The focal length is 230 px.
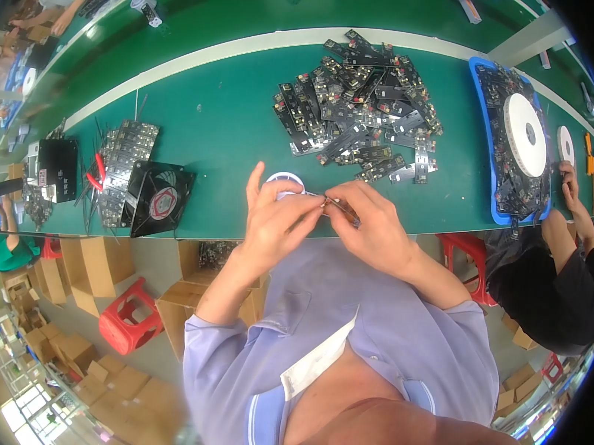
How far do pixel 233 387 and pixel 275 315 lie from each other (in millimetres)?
133

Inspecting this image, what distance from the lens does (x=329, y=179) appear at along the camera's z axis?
36.6 centimetres

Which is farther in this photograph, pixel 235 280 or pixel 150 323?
pixel 150 323

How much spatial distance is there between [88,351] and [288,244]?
10.225 feet

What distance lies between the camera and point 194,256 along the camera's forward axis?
1.078 m

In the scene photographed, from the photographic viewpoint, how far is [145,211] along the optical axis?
0.304m

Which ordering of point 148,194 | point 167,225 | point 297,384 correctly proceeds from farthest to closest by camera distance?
point 167,225
point 148,194
point 297,384

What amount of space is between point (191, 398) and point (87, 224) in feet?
1.779

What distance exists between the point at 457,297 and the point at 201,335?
430mm

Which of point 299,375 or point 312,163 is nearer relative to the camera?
point 299,375

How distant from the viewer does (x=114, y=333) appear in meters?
0.956

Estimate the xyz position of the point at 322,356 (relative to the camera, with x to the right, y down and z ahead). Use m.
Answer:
(0.032, 0.151, 0.225)

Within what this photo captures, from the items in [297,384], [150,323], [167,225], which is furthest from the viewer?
[150,323]

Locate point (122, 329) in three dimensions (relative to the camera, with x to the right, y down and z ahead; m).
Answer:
(-1.019, 0.661, 0.955)

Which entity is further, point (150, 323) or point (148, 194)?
point (150, 323)

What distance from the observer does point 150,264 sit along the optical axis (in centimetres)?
132.0

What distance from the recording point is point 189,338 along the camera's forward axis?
1.085 feet

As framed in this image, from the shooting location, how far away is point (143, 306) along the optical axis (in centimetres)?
163.7

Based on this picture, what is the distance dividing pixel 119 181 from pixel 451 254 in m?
1.360

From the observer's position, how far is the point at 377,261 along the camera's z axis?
0.272 m

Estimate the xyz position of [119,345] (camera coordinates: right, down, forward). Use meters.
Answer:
(-1.080, 0.795, 0.953)

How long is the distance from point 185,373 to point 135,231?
0.791ft

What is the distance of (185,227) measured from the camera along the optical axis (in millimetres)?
409
